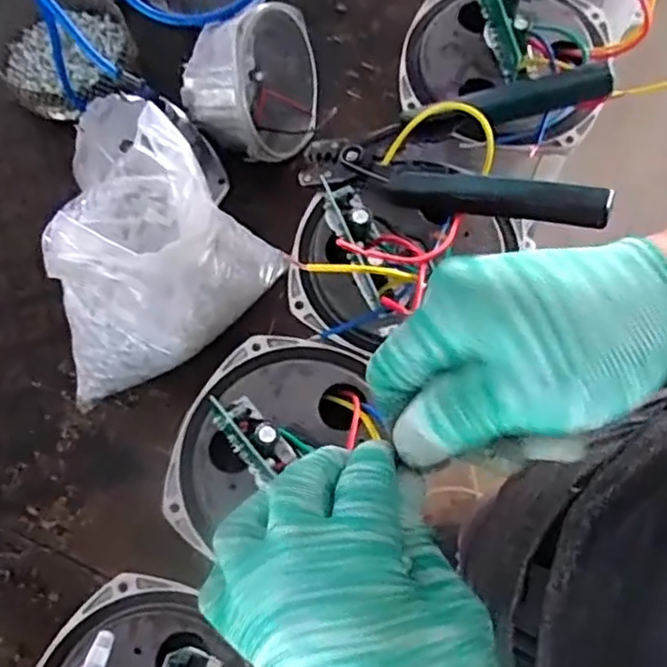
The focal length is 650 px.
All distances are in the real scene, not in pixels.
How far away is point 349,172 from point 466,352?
7.59 inches

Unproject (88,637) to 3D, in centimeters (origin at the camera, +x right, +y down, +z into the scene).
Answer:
(-12.4, 15.5, 32.2)

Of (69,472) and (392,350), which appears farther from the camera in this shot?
(69,472)

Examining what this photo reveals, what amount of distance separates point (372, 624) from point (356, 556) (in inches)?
0.92

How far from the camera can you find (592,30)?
446 millimetres

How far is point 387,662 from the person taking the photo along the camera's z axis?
21.5 cm

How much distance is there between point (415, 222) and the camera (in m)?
0.394

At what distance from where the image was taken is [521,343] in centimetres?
23.4

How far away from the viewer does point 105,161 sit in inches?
23.68

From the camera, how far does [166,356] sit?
553 millimetres

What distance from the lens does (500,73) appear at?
43.1cm

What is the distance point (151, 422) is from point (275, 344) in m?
0.265

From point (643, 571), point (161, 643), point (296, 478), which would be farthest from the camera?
point (161, 643)

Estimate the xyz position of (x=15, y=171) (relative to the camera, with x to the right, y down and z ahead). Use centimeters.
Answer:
(-33.4, -16.7, 70.3)

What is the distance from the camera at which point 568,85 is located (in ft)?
1.246

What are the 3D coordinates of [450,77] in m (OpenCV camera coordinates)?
(0.076, -0.164, 0.435)

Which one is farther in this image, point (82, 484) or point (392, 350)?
point (82, 484)

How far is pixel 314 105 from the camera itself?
703mm

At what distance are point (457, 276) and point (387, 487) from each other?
0.085 m

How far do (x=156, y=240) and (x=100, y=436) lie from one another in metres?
0.187

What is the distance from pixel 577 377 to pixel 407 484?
0.271 ft

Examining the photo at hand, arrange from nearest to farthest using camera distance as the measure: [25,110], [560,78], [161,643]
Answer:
[161,643]
[560,78]
[25,110]

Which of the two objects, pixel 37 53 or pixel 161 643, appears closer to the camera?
pixel 161 643
